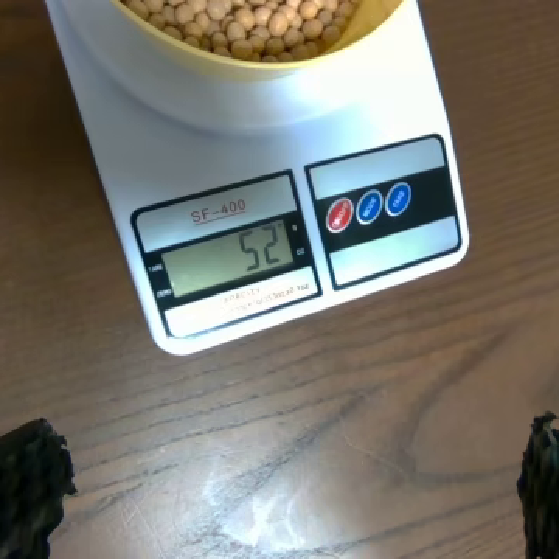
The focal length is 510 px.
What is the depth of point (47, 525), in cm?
9.4
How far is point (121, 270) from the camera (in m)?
0.21
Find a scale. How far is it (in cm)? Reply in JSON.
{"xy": [283, 184], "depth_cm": 20.9}
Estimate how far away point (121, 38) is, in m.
0.17
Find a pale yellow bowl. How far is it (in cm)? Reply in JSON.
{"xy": [258, 72], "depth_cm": 14.9}
